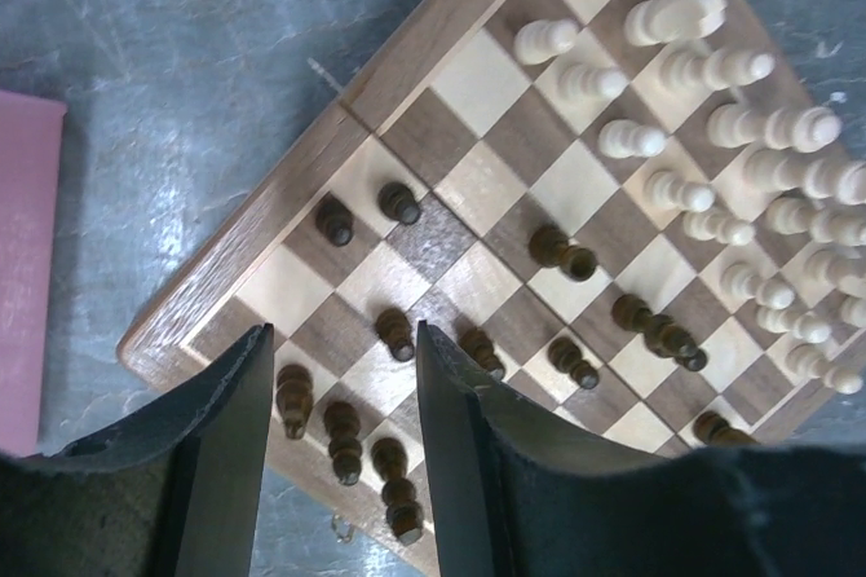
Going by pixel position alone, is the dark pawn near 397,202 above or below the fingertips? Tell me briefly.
The dark pawn near 397,202 appears above the fingertips in the photo.
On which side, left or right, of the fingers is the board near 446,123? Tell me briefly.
The board near 446,123 is positioned to the gripper's right.
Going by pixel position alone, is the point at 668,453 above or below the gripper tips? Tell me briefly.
The point at 668,453 appears below the gripper tips in the photo.
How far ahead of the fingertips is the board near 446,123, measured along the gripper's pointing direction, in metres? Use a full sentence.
The along-axis distance from the fingertips to the board near 446,123 works out to 0.106 metres.
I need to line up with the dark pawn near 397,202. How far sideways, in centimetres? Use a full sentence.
The off-center distance of the dark pawn near 397,202 from the gripper centerline is 1.9 centimetres right.
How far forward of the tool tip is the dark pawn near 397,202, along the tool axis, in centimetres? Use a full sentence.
The approach depth from the fingertips to the dark pawn near 397,202 is about 7.0 centimetres.
